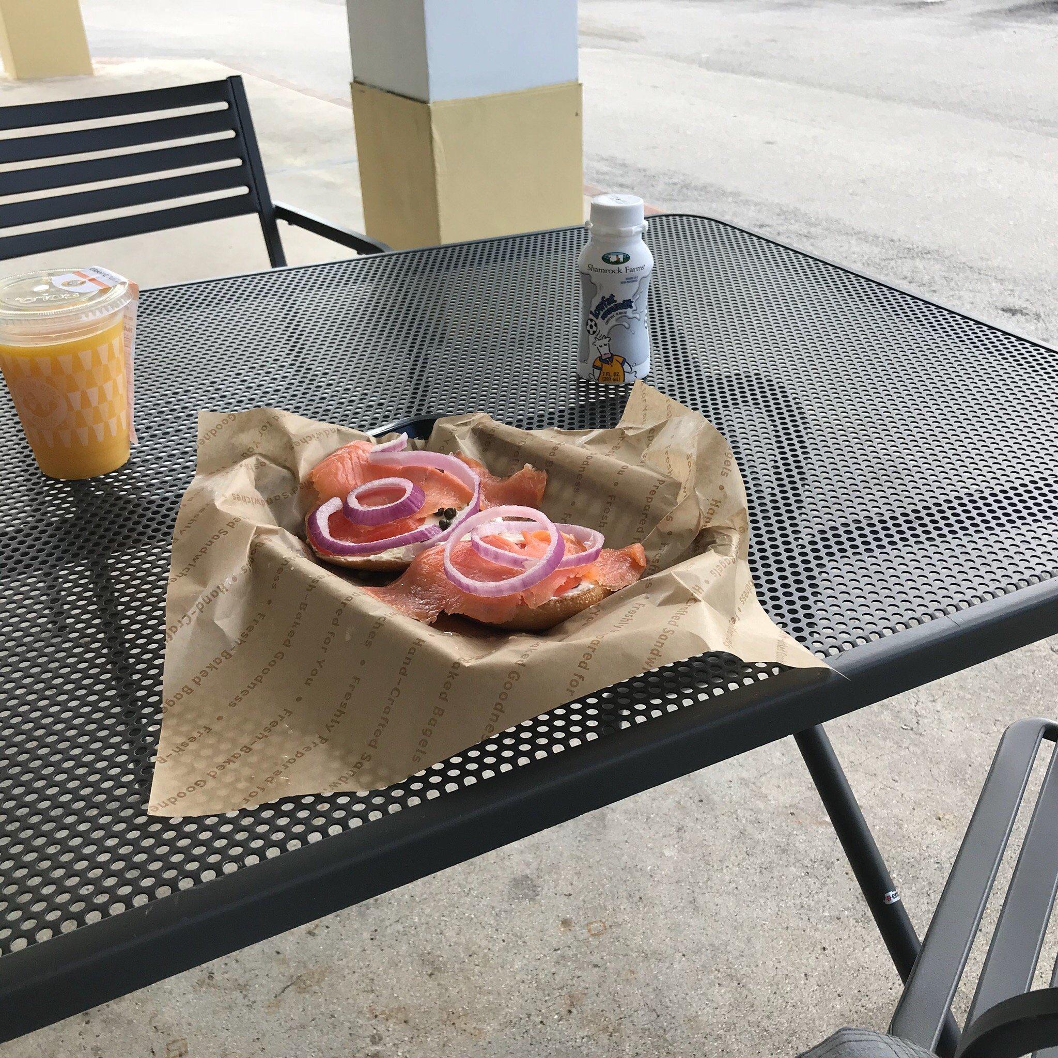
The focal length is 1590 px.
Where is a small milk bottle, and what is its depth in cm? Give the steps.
Pixel: (615, 292)
Opposite edges: (612, 381), (617, 195)
Span in pixels = √((617 - 612)² + (381 - 195)²) = 186 px
Real span ≈ 13.5 cm
Depth = focal length × real span / span in pixels = 1590 × 13.5 / 186 = 115.4 cm
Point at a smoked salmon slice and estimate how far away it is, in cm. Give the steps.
Pixel: (449, 598)
Opposite edges: (364, 589), (646, 562)
Span in pixels = √((646 - 364)² + (589 - 562)²) = 283 px
Real span ≈ 16.2 cm
Depth = focal length × real span / span in pixels = 1590 × 16.2 / 283 = 91.0 cm
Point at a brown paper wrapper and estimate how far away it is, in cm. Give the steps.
Pixel: (397, 674)
Opposite edges: (164, 674), (746, 520)
Span in pixels = √((746 - 164)² + (674 - 520)²) = 602 px
Real span ≈ 33.1 cm
Depth = focal length × real span / span in pixels = 1590 × 33.1 / 602 = 87.4 cm
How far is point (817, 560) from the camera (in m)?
0.954
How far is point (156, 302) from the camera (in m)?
1.418
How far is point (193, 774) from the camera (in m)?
0.812
